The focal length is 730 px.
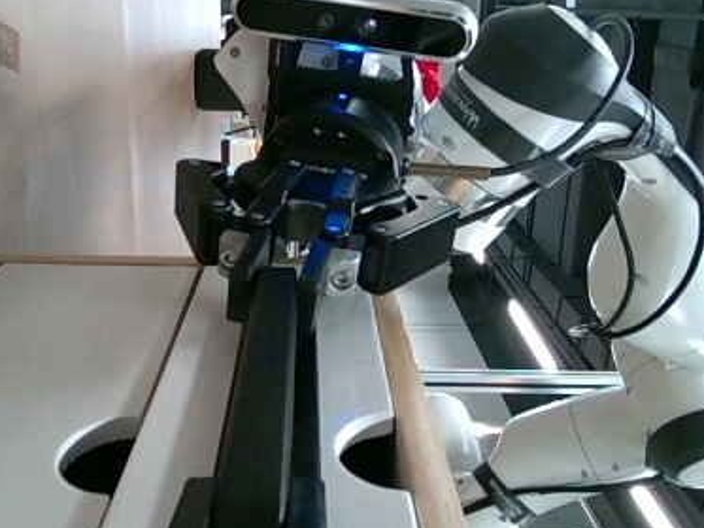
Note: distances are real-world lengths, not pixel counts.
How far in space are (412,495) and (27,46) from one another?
355 mm

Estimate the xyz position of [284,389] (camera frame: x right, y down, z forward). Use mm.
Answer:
(-17, 31, 184)

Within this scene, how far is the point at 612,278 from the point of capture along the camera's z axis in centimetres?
61.5

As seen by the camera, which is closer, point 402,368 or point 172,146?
point 402,368

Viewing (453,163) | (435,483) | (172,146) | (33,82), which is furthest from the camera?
(172,146)

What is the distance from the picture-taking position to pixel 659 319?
0.591 metres

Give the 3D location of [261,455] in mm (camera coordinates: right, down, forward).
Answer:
(-20, 41, 158)

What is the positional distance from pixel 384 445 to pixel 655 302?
0.410 meters

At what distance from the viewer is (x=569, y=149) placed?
0.462 meters

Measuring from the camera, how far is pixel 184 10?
973 mm

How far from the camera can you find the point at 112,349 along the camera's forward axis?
27.4 cm

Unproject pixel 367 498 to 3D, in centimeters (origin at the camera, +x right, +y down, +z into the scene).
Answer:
(0.4, 6.2, 19.6)

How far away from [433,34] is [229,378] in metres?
0.175

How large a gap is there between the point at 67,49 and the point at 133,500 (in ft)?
1.271

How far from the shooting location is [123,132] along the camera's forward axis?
2.148 ft

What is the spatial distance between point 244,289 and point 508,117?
253mm

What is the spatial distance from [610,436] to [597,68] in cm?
41.8

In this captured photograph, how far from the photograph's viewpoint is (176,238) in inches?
37.59

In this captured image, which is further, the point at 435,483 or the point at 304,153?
the point at 304,153

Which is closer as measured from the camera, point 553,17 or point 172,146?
point 553,17

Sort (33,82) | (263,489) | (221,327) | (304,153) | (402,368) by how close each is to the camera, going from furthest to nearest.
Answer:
(33,82), (304,153), (221,327), (402,368), (263,489)

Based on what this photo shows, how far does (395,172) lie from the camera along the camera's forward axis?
0.320 m

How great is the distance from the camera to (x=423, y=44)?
1.061ft
